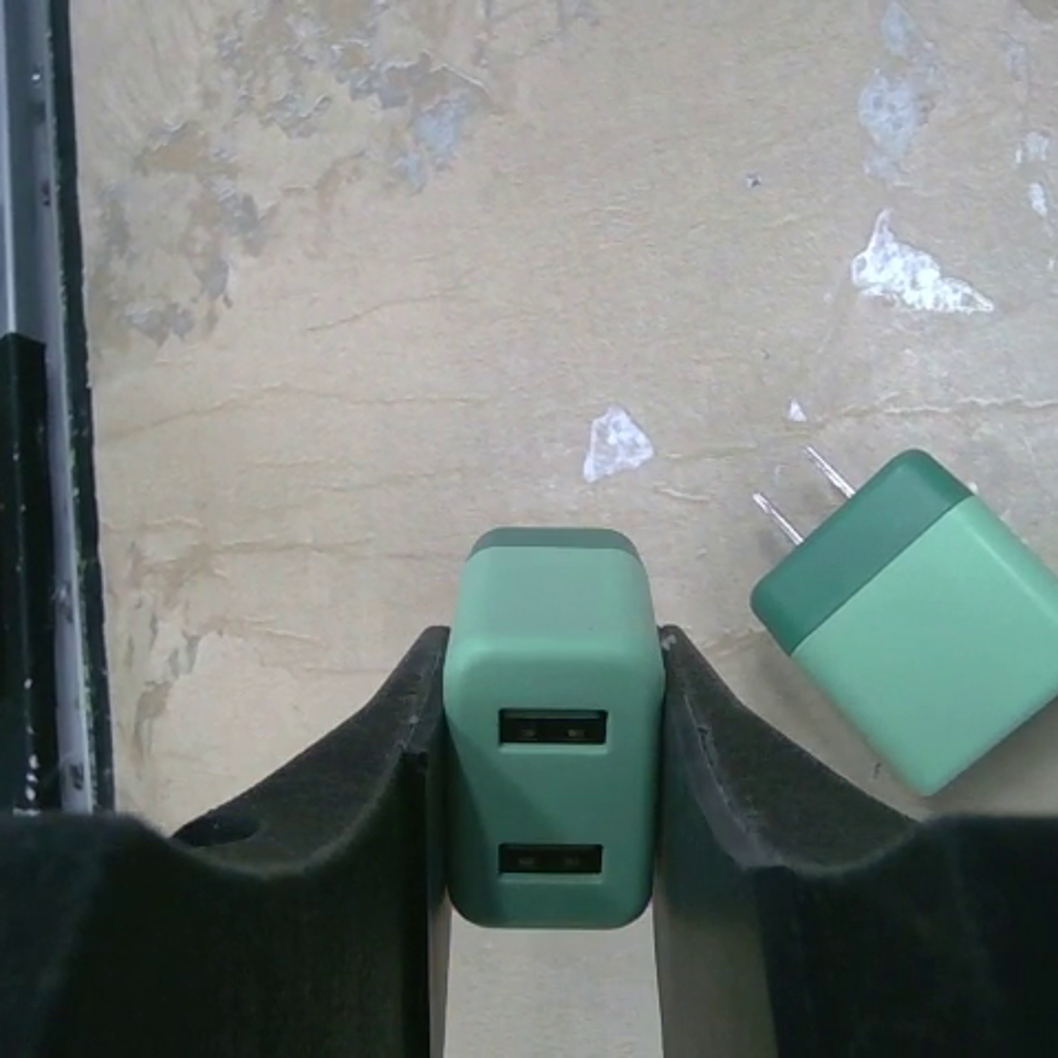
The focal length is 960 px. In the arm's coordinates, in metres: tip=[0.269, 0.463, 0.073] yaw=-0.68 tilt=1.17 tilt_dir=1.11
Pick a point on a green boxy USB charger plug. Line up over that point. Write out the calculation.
Green boxy USB charger plug: at (915, 607)
Spot straight below the gripper: (556, 642)
Error right in the picture ≈ 0.049 m
Error up in the picture ≈ 0.006 m
Picture right, in the arm's axes = (cos(yaw), sin(yaw)) = (cos(-0.68), sin(-0.68)) = (0.778, -0.629)
Picture up, in the arm's axes = (-sin(yaw), cos(yaw)) = (0.629, 0.778)
Move = error right × picture right + error up × picture up = 0.049 × (0.778, -0.629) + 0.006 × (0.629, 0.778) = (0.042, -0.026) m
Target = tip + move = (0.269, 0.463) + (0.042, -0.026) = (0.311, 0.437) m
Length of the move = √(0.042² + (-0.026)²) = 0.049 m
Lined up before moving (within 0.02 m)? 0.049 ≥ 0.02, so no
